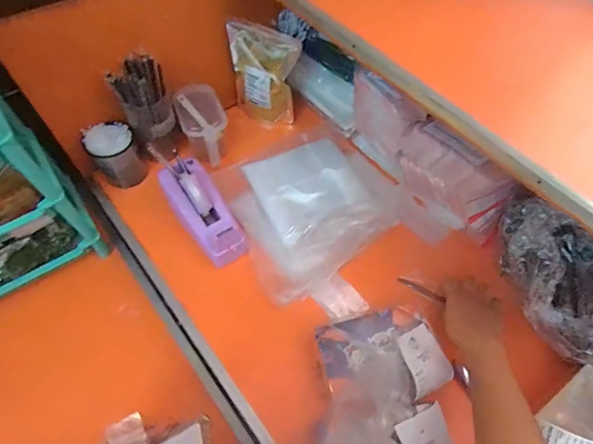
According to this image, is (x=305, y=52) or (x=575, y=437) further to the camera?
(x=305, y=52)

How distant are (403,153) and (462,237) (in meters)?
0.203

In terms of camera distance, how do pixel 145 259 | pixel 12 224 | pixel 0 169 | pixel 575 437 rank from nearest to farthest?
pixel 575 437
pixel 0 169
pixel 12 224
pixel 145 259

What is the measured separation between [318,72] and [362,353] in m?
0.626

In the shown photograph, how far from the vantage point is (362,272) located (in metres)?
0.670

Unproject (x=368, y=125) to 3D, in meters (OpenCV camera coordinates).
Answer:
(0.158, -0.212, 0.800)

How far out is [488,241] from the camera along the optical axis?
670mm

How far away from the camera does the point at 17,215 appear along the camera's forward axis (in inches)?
23.88

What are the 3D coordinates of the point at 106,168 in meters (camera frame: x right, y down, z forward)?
(-0.373, -0.106, 0.738)

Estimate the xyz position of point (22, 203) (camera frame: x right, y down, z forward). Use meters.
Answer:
(-0.430, -0.030, 0.595)

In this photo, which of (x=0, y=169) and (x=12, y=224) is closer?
(x=0, y=169)

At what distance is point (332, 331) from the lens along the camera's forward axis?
56.2cm

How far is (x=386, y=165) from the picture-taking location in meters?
0.792

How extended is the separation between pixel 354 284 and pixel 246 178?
0.973 feet

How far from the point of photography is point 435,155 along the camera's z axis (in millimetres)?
676

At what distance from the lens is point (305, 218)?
70.9cm

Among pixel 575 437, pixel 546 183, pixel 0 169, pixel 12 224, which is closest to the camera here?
pixel 546 183

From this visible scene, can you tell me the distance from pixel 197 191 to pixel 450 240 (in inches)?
18.45

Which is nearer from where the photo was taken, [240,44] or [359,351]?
[359,351]

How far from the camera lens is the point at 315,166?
2.504ft

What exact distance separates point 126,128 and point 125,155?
53 mm

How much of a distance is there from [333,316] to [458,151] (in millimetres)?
359

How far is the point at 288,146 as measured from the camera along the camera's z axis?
820mm
